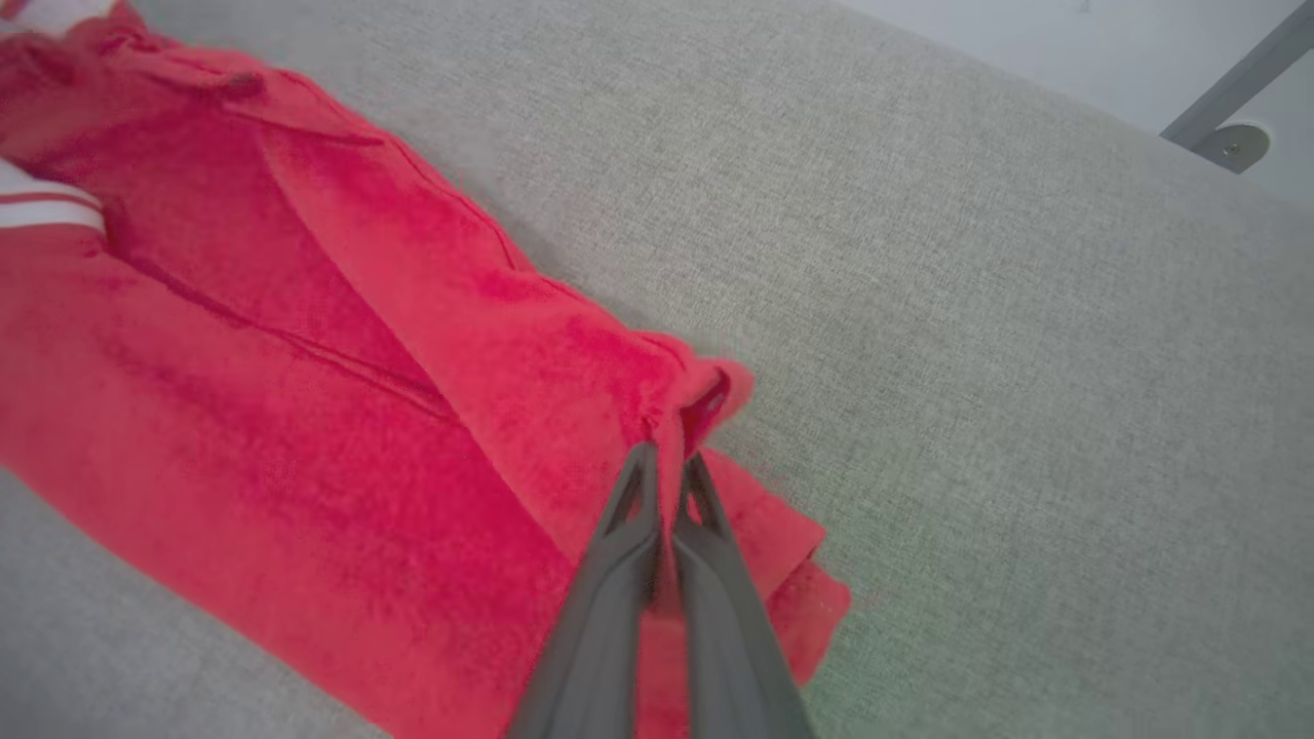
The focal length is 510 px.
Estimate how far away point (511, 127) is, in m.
0.201
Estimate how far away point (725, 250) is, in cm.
18.7
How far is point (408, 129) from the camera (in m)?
0.199
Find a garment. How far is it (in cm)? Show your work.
Position in the image: (309, 412)
Endpoints: (144, 570), (416, 158)
Size in pixels = √((416 − 144)² + (570 − 158)²) = 494 px
True size ≈ 15.4 cm
Depth = focal length × true size / size in pixels = 510 × 15.4 / 494 = 15.9 cm
